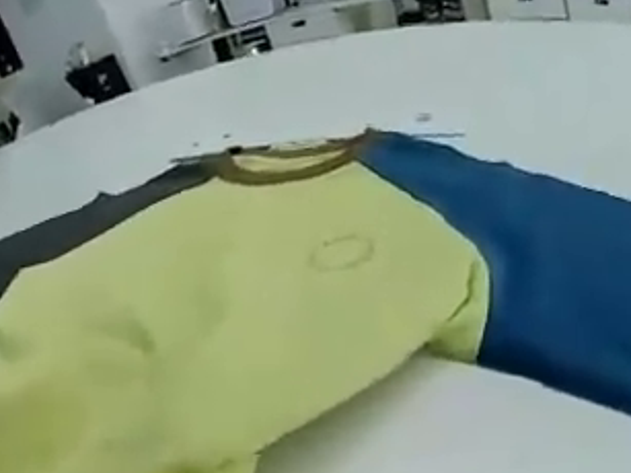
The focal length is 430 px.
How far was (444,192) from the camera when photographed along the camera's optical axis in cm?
24.5

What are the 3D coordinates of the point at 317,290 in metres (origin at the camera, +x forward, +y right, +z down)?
(0.191, 0.001, 0.024)

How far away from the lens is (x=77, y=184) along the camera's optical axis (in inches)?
19.08

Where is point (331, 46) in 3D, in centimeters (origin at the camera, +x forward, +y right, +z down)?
(79.9, 4.9, -37.2)

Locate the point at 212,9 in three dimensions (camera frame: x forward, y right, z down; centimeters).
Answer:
(232.6, -53.4, -139.6)

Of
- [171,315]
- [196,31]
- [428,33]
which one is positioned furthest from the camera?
[196,31]

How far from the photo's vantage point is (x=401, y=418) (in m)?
0.138

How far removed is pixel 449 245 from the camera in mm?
196

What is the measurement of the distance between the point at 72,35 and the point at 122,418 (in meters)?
3.097

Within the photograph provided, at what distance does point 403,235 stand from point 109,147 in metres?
0.538

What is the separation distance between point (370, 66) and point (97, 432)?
0.551m

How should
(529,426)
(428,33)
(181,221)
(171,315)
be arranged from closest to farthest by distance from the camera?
(529,426) < (171,315) < (181,221) < (428,33)

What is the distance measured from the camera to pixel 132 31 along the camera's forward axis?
2474 mm

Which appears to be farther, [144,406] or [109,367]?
[109,367]

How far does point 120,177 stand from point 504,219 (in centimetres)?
39.6

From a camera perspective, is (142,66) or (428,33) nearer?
(428,33)

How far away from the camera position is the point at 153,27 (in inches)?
103.49

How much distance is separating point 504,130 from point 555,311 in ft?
0.641

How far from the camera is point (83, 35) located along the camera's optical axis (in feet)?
7.868

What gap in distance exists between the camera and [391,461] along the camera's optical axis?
0.124 meters

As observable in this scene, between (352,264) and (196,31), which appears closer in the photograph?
(352,264)

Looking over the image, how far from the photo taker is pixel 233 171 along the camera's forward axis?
344 millimetres

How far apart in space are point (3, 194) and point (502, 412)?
31.39 inches
